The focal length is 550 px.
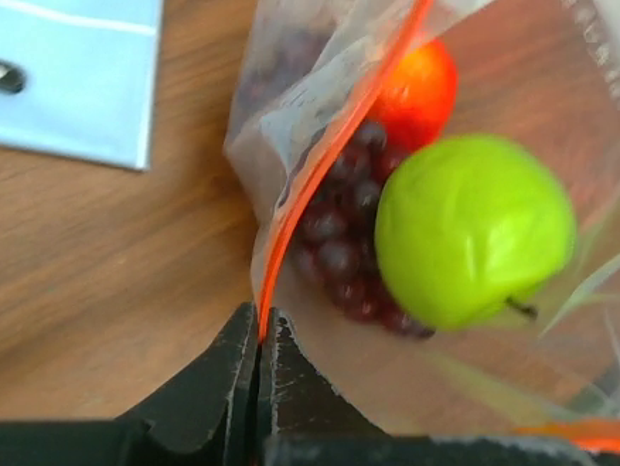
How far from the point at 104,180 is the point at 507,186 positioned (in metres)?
0.191

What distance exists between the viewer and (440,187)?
224mm

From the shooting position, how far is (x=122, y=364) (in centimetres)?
27.2

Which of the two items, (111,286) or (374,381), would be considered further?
(374,381)

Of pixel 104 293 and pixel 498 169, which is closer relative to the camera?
pixel 498 169

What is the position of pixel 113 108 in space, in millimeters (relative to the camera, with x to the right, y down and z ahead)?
(-99, -63, 274)

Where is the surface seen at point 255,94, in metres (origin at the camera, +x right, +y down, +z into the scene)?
(-0.030, -0.076, 0.302)

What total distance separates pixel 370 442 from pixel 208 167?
0.921ft

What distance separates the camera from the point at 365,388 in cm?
33.4

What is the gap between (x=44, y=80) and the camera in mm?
261

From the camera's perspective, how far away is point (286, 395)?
86 mm

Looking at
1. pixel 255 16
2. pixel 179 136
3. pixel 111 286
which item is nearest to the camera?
pixel 111 286

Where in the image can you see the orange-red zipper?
(322, 153)

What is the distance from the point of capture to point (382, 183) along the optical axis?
0.258 m

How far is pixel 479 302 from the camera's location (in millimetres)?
222

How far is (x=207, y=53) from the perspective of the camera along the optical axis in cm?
30.9

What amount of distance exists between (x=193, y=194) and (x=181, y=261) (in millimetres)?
37

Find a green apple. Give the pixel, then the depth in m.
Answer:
(474, 228), 0.217 m

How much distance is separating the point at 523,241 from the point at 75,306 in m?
0.205
